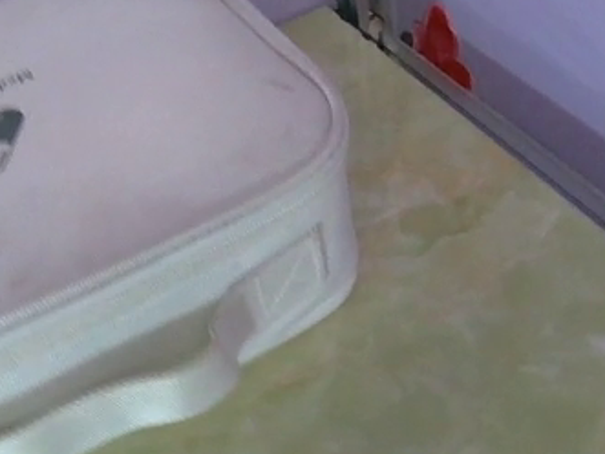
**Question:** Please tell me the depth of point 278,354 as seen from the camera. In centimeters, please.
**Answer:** Approx. 31.4 centimeters.

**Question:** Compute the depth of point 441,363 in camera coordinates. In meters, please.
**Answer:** Approx. 0.301 meters.

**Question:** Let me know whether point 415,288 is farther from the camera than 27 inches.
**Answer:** Nope.

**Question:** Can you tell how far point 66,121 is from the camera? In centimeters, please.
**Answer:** Approx. 29.7 centimeters.

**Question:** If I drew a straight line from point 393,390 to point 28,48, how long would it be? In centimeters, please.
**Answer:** Approx. 22.9 centimeters.

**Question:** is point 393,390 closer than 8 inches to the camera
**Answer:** Nope.

